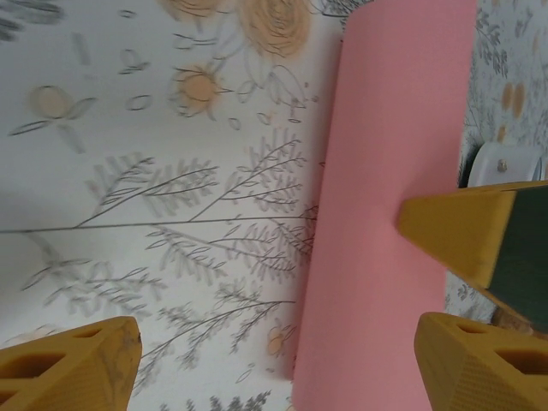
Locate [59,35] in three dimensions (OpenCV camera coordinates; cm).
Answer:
(-6.2, -5.0, 9.7)

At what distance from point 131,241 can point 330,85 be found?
123 millimetres

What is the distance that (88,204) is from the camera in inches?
4.34

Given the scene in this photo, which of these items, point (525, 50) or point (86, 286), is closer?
point (86, 286)

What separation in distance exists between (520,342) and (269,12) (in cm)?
14.3

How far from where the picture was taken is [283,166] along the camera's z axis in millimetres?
163

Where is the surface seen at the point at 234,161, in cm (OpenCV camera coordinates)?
(-1.5, -1.9, 14.4)

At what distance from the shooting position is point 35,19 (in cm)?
9.3

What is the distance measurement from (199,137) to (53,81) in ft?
0.165

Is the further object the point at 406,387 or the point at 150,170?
the point at 406,387

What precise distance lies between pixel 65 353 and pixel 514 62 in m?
0.441

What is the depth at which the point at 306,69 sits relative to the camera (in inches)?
6.35

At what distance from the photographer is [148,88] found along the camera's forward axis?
0.116 meters

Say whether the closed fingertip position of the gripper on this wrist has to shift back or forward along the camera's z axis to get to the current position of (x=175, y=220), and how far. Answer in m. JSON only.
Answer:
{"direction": "forward", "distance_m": 0.038}

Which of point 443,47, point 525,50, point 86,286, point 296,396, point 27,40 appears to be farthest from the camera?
point 525,50

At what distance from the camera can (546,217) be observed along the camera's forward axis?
112 millimetres

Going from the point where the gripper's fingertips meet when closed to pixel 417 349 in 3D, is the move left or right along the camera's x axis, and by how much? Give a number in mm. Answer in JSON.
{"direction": "right", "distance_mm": 40}

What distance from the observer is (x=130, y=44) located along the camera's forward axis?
11.0 cm

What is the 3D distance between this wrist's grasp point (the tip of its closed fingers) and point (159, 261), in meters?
0.059

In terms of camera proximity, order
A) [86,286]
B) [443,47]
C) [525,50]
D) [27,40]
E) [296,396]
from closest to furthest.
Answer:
[27,40]
[86,286]
[443,47]
[296,396]
[525,50]

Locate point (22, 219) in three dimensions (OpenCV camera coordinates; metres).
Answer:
(-0.074, 0.004, 0.099)

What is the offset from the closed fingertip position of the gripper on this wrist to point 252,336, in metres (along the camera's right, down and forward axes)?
(-0.011, 0.031, 0.076)

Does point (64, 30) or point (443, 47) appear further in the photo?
point (443, 47)

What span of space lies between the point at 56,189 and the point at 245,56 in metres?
0.087

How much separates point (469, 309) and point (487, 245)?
0.334 meters

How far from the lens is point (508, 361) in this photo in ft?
0.232

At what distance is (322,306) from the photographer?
0.155m
